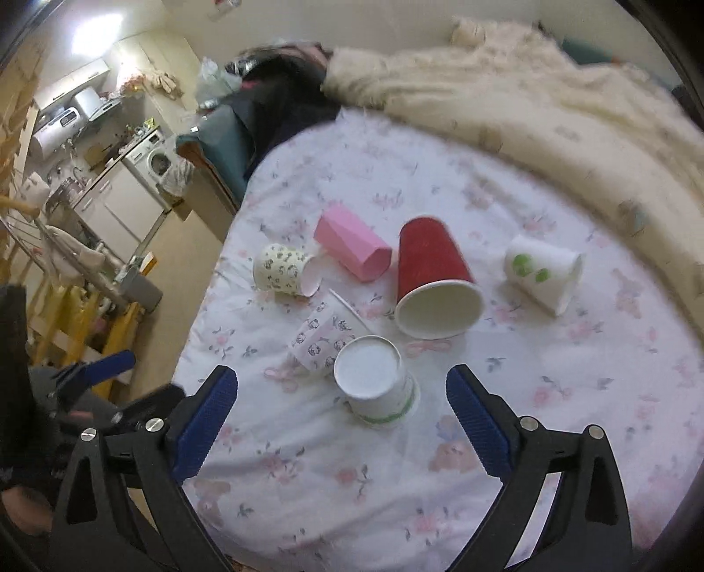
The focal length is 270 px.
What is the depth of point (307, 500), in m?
0.200
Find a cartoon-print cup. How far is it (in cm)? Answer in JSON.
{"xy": [282, 269], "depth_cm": 32.3}
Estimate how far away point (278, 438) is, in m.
0.250
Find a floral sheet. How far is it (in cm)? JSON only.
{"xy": [297, 485], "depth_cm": 21.4}
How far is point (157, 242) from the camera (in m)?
1.957
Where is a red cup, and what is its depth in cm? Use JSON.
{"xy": [441, 300], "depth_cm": 22.9}
